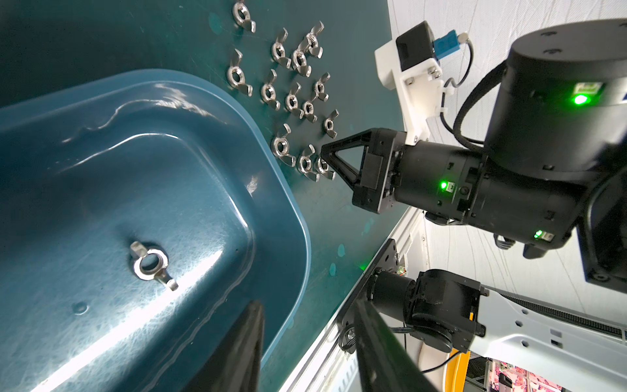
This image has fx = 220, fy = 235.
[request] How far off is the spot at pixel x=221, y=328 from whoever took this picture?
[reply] 167 mm
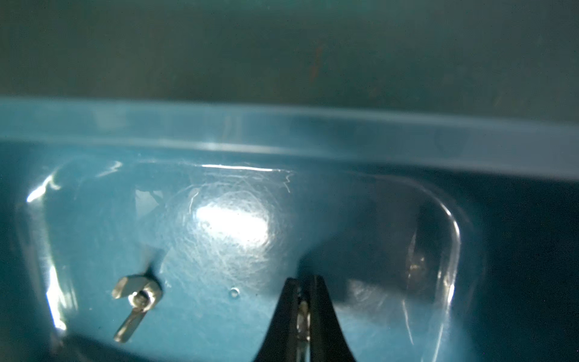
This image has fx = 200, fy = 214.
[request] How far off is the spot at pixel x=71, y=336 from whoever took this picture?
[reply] 127 mm
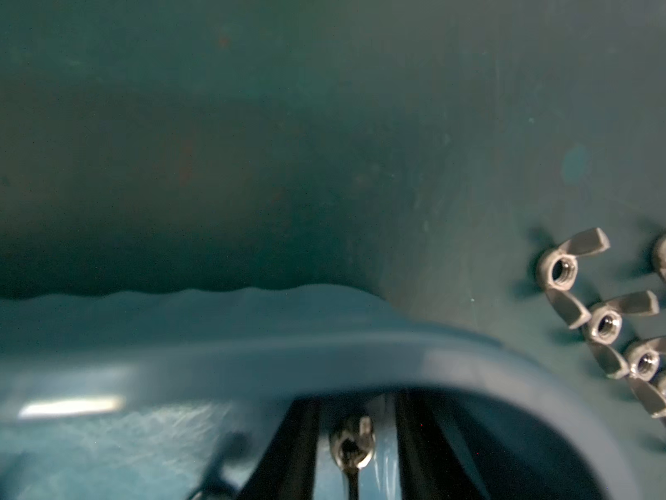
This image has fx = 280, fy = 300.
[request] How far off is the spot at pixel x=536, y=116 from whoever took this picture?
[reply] 104 mm
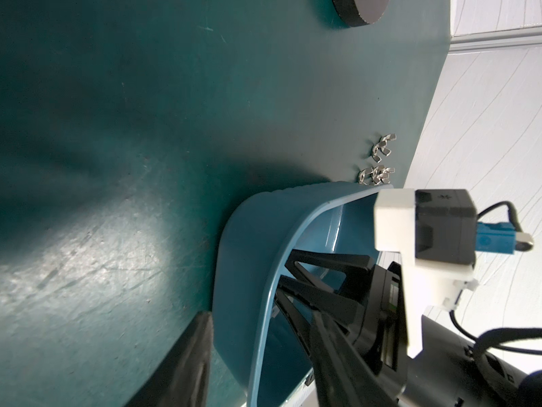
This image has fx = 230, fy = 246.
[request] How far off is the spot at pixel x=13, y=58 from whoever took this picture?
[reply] 75 mm
